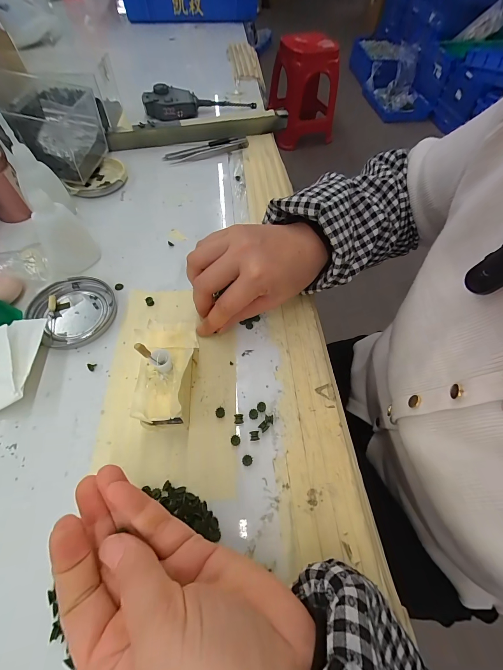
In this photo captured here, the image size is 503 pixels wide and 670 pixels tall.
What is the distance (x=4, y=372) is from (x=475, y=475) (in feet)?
1.109

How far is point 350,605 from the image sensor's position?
11.7cm

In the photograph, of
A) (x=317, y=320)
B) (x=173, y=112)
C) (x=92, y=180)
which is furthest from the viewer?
(x=173, y=112)

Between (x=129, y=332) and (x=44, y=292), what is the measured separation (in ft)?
0.316

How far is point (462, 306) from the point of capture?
20.1 cm

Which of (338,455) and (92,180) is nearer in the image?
(338,455)

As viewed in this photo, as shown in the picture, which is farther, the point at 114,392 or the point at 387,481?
the point at 387,481

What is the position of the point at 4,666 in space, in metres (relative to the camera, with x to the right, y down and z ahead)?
(-0.141, 0.189, 0.162)

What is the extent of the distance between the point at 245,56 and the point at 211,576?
3.087ft

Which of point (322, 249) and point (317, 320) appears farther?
point (317, 320)

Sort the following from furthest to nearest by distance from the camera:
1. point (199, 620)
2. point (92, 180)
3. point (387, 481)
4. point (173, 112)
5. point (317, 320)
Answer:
1. point (173, 112)
2. point (92, 180)
3. point (387, 481)
4. point (317, 320)
5. point (199, 620)

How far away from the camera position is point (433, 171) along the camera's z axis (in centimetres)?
27.9

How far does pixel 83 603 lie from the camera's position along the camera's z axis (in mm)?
135

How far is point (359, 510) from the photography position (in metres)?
0.202

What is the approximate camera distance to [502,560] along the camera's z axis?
15.9cm

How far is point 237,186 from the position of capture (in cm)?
39.3

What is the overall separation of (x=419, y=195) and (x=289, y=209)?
0.520 feet

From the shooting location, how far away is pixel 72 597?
0.442ft

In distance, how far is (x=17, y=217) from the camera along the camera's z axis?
0.340 m

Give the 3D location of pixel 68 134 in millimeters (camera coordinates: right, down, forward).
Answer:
(-237, -260, 368)

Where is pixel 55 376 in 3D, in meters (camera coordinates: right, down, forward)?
(-0.170, 0.036, 0.246)

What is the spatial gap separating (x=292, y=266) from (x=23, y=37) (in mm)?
926

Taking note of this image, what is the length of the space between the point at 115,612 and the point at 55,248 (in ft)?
0.947
